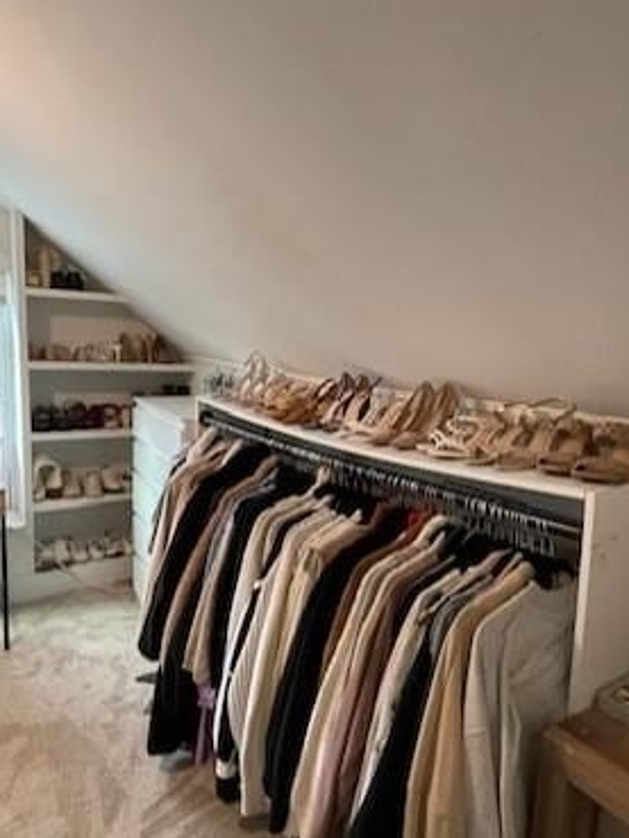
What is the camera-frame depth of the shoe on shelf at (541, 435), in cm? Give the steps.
Opposite edges: (502, 412), (577, 412)
Actual size across the line of sight ≈ 16.6 cm
Apparent size = 577 - 502 = 75 px
Focal length ≈ 610 px
Distance = focal length × actual size / apparent size = 610 × 16.6 / 75 = 135.0 cm
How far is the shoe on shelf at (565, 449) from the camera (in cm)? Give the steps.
Opposite edges: (582, 416), (548, 474)
Actual size across the line of sight ≈ 14.2 cm
Apparent size = √((582 - 548)² + (474 - 416)²) = 67 px
Distance = focal length × actual size / apparent size = 610 × 14.2 / 67 = 129.3 cm
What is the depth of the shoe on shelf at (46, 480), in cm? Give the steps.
Opposite edges: (44, 454), (44, 501)
Actual size across the line of sight ≈ 24.5 cm
Apparent size = 501 - 454 = 47 px
Distance = focal length × actual size / apparent size = 610 × 24.5 / 47 = 318.0 cm
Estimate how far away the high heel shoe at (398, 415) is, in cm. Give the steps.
Opposite edges: (431, 384), (374, 445)
Actual size across the line of sight ≈ 22.9 cm
Apparent size = √((431 - 374)² + (445 - 384)²) = 83 px
Distance = focal length × actual size / apparent size = 610 × 22.9 / 83 = 168.3 cm
